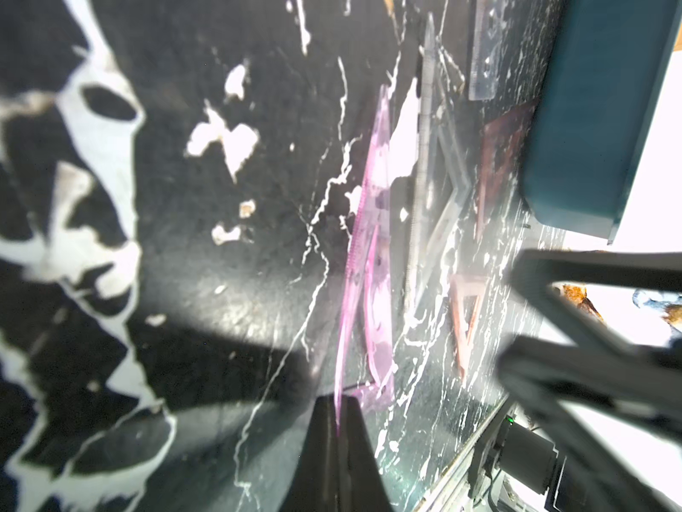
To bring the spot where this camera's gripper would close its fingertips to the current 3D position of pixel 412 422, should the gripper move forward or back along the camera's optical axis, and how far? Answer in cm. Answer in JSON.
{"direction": "forward", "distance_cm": 8.0}

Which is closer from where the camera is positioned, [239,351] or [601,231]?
[239,351]

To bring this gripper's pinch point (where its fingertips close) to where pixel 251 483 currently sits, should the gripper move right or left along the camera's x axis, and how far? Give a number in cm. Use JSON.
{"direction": "left", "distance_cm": 2.6}

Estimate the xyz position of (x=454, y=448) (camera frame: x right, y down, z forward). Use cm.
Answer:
(10.6, 16.9, 27.2)

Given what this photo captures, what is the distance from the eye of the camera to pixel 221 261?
65 millimetres

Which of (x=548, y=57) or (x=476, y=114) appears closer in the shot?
(x=476, y=114)

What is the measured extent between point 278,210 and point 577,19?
0.280 m

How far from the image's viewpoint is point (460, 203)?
0.515ft

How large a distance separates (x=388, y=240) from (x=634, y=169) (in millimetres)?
179

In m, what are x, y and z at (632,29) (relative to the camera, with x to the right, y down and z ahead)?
(0.189, -0.137, 0.184)

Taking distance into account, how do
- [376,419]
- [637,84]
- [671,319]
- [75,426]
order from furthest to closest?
[671,319]
[637,84]
[376,419]
[75,426]

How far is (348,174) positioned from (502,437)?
480 mm

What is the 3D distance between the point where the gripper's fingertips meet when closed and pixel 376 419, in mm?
54

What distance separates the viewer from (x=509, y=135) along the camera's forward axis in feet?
0.631

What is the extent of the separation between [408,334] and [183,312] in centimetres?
11.1

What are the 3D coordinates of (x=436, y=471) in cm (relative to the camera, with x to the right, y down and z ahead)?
(8.1, 17.0, 24.5)

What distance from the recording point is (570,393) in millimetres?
89

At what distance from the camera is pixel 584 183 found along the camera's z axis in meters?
0.199

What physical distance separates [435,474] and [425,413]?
0.096 m

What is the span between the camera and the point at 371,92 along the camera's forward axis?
3.47 inches

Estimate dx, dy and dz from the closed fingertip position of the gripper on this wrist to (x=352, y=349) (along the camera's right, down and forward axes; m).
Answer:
(0.005, -0.015, 0.015)

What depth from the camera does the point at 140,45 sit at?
0.046 meters

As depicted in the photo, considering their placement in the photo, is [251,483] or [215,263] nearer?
[215,263]

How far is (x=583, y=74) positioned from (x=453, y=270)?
16.8 cm

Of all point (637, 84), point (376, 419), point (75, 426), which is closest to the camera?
point (75, 426)

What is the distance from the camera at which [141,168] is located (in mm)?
50

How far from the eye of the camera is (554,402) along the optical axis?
9.4 centimetres
